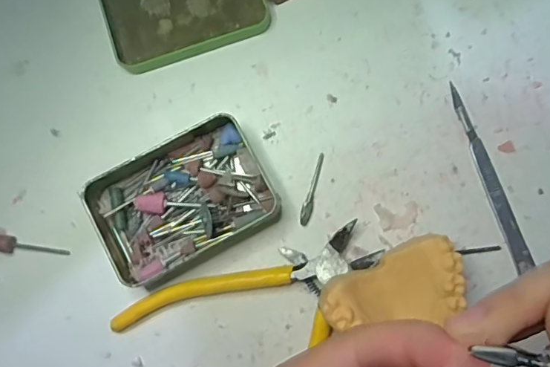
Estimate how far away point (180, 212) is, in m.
0.27
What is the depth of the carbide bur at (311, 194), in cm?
28.5
